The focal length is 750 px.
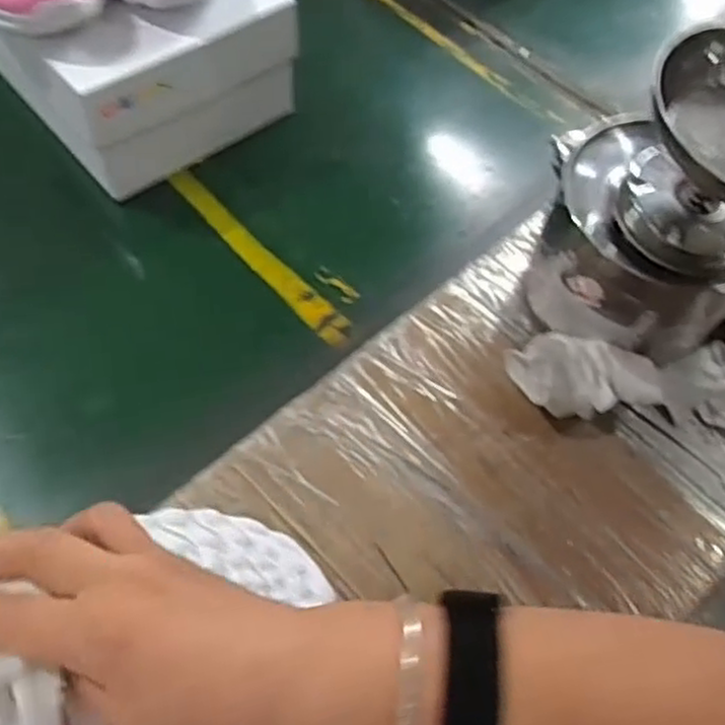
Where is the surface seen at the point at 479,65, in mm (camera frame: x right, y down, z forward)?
(119, -300, 740)

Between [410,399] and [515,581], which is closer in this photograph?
[515,581]

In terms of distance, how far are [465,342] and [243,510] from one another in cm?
19.4

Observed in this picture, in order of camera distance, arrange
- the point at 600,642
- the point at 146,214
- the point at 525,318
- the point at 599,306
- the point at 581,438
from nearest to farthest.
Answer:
the point at 600,642 < the point at 599,306 < the point at 581,438 < the point at 525,318 < the point at 146,214

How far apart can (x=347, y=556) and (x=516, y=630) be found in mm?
181

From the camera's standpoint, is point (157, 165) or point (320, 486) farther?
point (157, 165)

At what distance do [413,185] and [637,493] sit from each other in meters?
0.441

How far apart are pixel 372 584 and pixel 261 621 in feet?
0.574

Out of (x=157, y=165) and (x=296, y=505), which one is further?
(x=157, y=165)

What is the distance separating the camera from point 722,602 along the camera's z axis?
4.206 feet

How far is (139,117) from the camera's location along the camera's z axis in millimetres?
564

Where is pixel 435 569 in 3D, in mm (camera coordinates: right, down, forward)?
(45, 124, 458)

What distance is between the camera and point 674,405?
1.703 ft

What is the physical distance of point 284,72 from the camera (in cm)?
64.5

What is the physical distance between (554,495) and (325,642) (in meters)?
0.246

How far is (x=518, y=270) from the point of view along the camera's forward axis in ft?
1.876

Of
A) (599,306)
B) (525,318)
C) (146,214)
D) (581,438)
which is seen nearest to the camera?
(599,306)

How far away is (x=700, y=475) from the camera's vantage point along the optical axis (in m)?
0.503

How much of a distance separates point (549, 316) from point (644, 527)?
156mm

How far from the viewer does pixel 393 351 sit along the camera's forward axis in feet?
1.730

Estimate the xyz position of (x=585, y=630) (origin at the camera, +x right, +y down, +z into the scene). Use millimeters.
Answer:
(84, 99, 282)

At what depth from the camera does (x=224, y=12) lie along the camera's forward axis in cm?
57.2

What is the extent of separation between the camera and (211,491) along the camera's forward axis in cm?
47.5
